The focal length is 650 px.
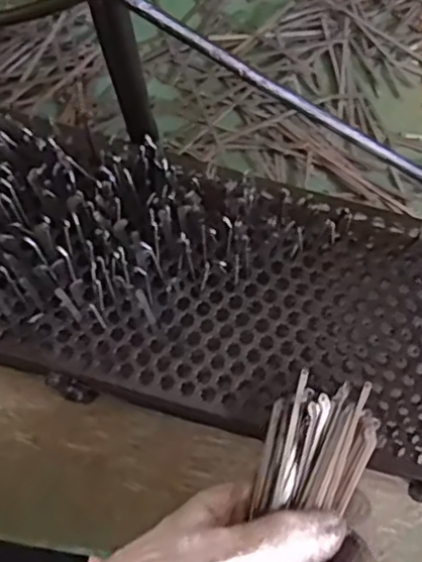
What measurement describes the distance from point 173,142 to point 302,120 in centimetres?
10.4

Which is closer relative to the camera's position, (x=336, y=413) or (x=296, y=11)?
(x=336, y=413)

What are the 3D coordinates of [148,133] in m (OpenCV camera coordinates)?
(-0.036, -0.085, 0.373)

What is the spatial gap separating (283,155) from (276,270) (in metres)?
0.145

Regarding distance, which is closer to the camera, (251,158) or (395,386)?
(395,386)

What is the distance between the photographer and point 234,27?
0.532 meters

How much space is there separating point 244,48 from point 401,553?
38.2 cm

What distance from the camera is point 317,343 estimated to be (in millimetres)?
377

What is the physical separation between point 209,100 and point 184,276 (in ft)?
0.629

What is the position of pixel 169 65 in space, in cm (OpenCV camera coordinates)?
(-3.6, -17.9, 52.7)

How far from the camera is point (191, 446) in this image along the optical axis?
44.8cm

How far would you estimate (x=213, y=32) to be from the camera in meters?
0.531

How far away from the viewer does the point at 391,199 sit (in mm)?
482

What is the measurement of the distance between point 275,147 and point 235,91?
6.0 centimetres

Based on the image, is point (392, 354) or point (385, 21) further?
point (385, 21)

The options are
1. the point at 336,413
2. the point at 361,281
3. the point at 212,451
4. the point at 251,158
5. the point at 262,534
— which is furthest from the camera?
the point at 251,158

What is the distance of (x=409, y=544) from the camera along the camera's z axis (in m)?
0.426

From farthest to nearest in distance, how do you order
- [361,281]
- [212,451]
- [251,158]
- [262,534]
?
[251,158]
[212,451]
[361,281]
[262,534]

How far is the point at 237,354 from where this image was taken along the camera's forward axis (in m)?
0.373

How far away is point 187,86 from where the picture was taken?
1.715 feet

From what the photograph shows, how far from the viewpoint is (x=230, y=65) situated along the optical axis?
30.1cm

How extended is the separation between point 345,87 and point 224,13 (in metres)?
0.126

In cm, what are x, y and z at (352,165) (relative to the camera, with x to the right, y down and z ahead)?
(11.0, -8.9, 49.1)
